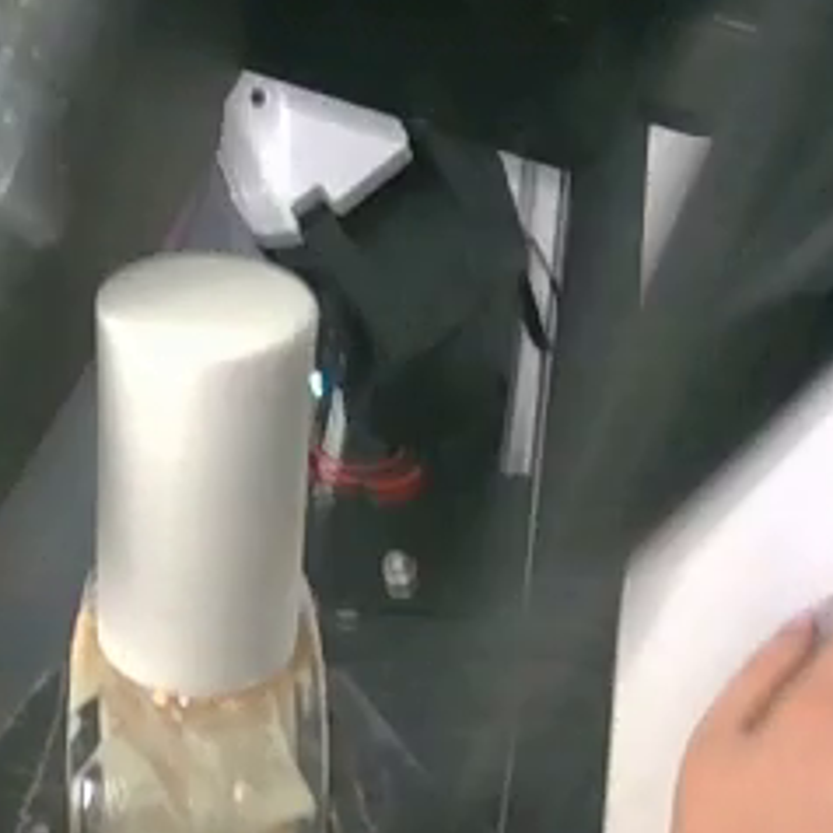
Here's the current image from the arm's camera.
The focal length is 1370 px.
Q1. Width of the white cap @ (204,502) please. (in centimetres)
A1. Maybe 1.6 centimetres.

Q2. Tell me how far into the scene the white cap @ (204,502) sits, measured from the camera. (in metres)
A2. Around 0.099 metres.

